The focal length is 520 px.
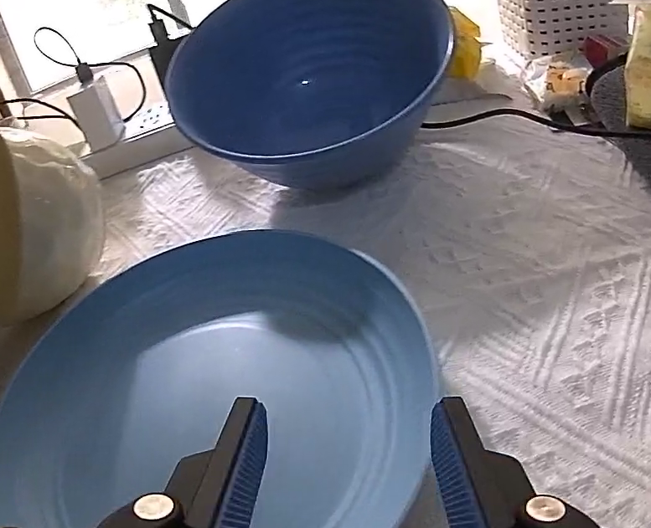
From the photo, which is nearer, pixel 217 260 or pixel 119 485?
pixel 119 485

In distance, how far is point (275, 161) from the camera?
0.237m

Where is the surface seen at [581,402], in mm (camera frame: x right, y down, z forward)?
(92, 50, 165)

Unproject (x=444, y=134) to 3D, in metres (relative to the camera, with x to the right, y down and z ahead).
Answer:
(0.079, -0.088, 0.333)

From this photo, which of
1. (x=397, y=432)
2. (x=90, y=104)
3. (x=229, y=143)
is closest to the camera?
(x=397, y=432)

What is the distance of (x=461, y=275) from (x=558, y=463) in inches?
4.02

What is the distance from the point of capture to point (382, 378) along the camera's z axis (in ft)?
0.621

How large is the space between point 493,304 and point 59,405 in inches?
8.05

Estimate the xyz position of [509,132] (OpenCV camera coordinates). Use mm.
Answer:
(120, -87, 315)

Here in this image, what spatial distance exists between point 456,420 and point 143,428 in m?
0.151

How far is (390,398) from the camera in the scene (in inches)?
7.14

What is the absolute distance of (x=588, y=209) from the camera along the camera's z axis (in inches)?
9.51

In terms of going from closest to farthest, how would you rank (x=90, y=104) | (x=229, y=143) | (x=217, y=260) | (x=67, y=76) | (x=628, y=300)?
1. (x=628, y=300)
2. (x=217, y=260)
3. (x=229, y=143)
4. (x=90, y=104)
5. (x=67, y=76)

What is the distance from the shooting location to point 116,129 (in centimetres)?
41.2

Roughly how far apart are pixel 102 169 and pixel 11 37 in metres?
1.894

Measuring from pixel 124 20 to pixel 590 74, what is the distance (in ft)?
6.429

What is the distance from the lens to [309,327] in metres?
0.223

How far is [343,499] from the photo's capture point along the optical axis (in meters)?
0.160

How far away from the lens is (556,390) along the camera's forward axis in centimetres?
17.2

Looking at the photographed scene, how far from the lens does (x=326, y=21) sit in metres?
0.317

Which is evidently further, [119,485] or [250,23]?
[250,23]

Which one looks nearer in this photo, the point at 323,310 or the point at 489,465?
the point at 489,465

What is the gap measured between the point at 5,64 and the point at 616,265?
2288 mm
